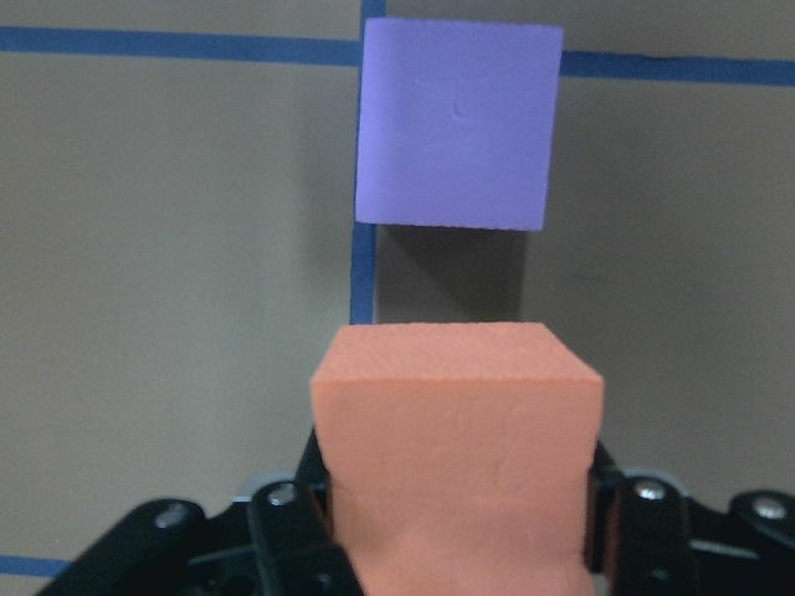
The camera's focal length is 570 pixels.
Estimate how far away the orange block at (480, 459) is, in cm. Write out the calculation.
Real size ≈ 5.7 cm
Endpoints: (324, 459), (590, 459)
Apparent size = 590 - 324 = 266 px
Depth = focal length · real size / apparent size = 570 · 5.7 / 266 = 12.2 cm
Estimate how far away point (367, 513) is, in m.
0.12
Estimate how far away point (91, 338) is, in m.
0.24
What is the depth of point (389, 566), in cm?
12.7
